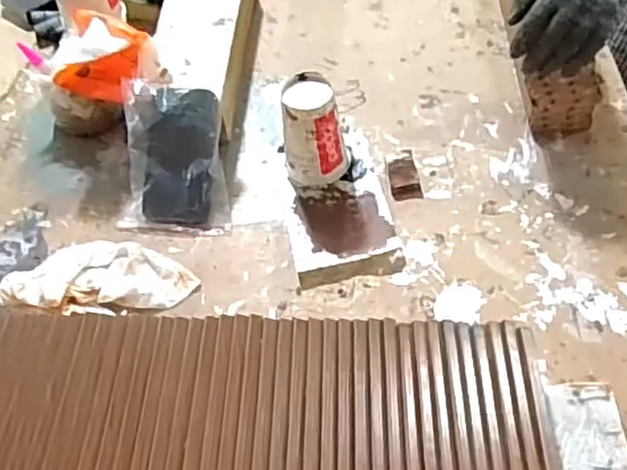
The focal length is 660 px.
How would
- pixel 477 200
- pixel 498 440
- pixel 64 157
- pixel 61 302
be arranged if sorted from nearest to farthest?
pixel 498 440, pixel 61 302, pixel 477 200, pixel 64 157

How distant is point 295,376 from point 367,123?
45.4 centimetres

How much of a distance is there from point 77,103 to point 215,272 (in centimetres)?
32.4

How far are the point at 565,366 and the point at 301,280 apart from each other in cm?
30.4

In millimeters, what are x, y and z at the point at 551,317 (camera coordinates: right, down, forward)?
(263, 91, 712)

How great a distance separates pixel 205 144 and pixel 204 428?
385mm

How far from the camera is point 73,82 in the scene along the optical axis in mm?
890

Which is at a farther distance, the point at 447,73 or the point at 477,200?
the point at 447,73

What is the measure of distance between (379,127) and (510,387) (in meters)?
0.464

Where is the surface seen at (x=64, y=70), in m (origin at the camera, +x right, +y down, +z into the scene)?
(-0.319, -0.211, 0.884)

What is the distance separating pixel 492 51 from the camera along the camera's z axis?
990mm

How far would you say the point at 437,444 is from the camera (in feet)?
1.709

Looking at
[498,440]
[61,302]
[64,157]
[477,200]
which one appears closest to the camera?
[498,440]

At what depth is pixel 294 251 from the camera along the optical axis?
2.573 ft

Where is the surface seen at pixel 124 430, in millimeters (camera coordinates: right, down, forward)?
(-152, 159, 546)

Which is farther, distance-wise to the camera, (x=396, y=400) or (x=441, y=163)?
(x=441, y=163)

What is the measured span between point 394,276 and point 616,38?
751mm

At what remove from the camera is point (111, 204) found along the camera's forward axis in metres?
0.880

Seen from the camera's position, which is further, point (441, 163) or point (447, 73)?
point (447, 73)

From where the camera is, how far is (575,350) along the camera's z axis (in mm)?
689

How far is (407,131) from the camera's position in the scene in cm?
90.8

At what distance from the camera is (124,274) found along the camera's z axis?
768mm

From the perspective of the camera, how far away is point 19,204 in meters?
0.873
